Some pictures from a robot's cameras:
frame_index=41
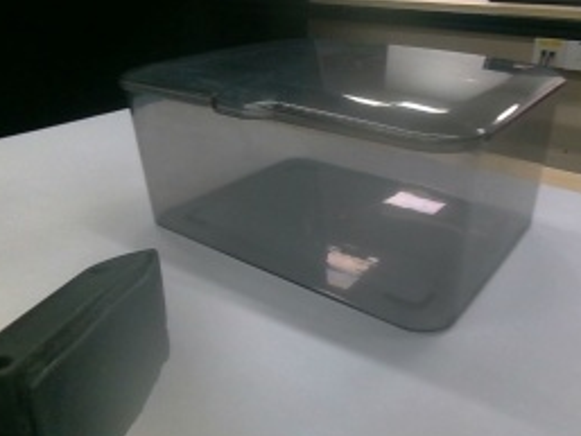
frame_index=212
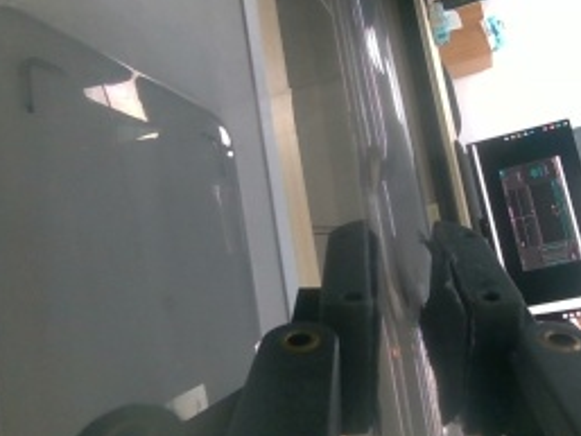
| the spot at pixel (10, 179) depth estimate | 0.17 m |
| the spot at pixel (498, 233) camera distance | 1.61 m |
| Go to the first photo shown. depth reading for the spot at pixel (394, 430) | 0.18 m |
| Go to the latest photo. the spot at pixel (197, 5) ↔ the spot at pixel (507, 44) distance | 4.22 m |
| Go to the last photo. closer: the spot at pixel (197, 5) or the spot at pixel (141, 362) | The spot at pixel (141, 362) |
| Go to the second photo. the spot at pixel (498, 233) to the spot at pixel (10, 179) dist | 1.65 m |
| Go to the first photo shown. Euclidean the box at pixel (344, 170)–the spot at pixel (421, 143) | 0.04 m |
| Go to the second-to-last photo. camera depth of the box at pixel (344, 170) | 0.22 m |
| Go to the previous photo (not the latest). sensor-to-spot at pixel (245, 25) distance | 1.49 m |
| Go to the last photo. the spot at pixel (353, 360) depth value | 0.07 m |
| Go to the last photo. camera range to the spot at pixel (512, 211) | 1.60 m |
